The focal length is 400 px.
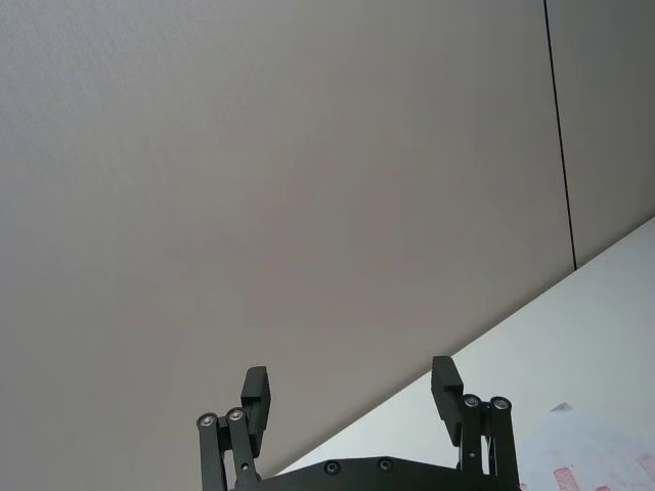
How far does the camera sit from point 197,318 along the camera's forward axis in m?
0.317

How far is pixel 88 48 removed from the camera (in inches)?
10.29

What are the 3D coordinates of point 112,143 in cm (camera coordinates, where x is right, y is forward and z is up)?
(-14.9, 27.4, 6.6)

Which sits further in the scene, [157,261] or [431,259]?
[431,259]

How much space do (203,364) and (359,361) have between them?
153 millimetres

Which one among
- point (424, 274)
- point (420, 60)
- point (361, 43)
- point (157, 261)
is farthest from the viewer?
point (424, 274)

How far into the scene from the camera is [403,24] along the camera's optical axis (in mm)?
378

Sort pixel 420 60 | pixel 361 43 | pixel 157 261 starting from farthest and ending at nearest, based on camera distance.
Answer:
1. pixel 420 60
2. pixel 361 43
3. pixel 157 261

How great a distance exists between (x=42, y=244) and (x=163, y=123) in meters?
0.114

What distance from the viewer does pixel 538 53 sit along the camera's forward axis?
0.471 meters

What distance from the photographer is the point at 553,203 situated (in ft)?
1.704

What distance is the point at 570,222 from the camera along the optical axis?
544 mm

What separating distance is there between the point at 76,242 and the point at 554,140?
20.75 inches

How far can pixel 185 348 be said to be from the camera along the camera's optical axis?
315 mm

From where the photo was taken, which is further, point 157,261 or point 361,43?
point 361,43

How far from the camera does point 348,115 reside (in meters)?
0.361

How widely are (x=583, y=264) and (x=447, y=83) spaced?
0.350 meters

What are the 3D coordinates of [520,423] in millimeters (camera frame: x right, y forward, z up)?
(162, 339, -157)

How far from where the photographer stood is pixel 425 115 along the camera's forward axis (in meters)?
0.402

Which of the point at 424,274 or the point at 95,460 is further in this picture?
the point at 424,274

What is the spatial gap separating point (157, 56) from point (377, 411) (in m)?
0.365

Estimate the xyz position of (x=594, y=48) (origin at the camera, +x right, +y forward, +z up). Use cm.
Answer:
(34.6, 52.2, 25.0)

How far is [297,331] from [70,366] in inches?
6.83
